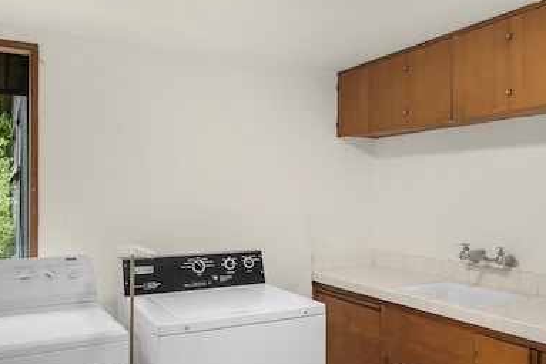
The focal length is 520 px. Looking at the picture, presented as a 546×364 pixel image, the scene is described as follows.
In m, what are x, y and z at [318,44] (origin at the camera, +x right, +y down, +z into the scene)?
(0.26, -0.77, 2.96)

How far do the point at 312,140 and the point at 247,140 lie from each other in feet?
1.60

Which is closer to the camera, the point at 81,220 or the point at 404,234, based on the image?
the point at 81,220

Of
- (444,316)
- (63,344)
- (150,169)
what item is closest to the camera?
(63,344)

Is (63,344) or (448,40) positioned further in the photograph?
(448,40)

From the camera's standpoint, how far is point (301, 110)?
345cm

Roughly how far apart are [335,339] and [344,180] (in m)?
1.07

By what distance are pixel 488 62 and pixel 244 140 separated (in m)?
1.46

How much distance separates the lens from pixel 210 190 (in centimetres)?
312

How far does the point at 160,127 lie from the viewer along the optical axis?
299cm

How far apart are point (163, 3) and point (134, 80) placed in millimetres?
701

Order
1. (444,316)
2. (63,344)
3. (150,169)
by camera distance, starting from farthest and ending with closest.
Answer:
(150,169) → (444,316) → (63,344)

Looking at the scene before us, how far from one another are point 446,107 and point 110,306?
2.08m

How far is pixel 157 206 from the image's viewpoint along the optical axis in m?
2.96

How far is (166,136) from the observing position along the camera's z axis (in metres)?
3.00

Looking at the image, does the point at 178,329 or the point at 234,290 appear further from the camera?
the point at 234,290

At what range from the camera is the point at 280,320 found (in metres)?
2.20

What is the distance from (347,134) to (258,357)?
1.82 meters

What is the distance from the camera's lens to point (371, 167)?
3.70 m

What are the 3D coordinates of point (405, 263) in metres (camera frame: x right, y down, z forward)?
(0.88, 0.54, 3.40)

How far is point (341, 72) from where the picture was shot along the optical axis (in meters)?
3.56

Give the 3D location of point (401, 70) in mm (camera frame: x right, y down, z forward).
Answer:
(753, -649, 3044)

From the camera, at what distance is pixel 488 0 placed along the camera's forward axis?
2.25m
